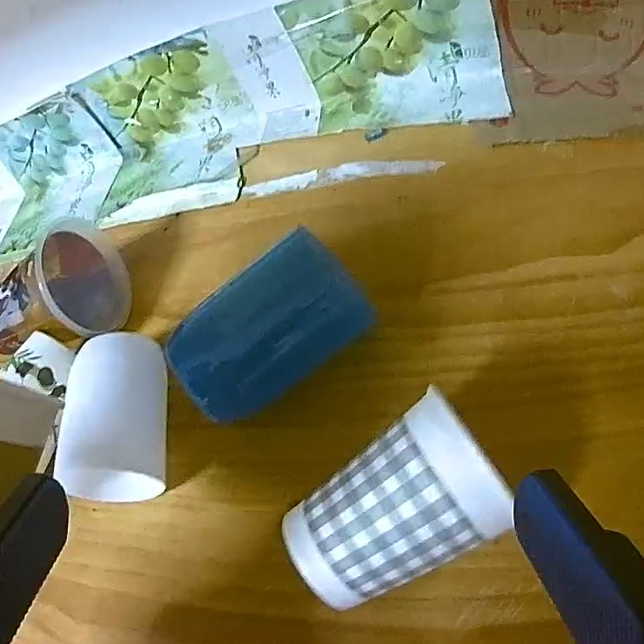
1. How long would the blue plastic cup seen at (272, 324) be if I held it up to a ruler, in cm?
10 cm
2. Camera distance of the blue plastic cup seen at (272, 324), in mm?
267 mm
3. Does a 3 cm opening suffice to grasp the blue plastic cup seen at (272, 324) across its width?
No
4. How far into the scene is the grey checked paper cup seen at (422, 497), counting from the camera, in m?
0.19 m
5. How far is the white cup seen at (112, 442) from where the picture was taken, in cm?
27 cm
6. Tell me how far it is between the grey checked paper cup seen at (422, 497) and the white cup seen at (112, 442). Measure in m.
0.16 m
